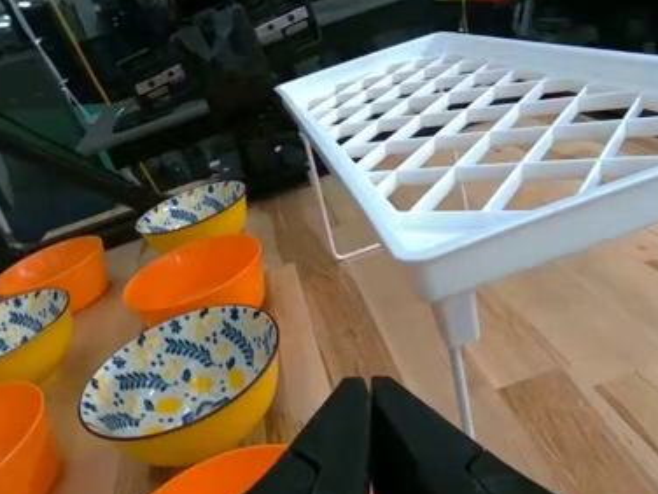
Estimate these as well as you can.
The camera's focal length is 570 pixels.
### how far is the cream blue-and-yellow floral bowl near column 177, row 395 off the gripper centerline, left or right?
left by 0.109 m

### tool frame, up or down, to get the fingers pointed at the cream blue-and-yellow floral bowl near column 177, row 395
down

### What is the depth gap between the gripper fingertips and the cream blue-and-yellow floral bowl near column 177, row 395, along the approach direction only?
0.240 m

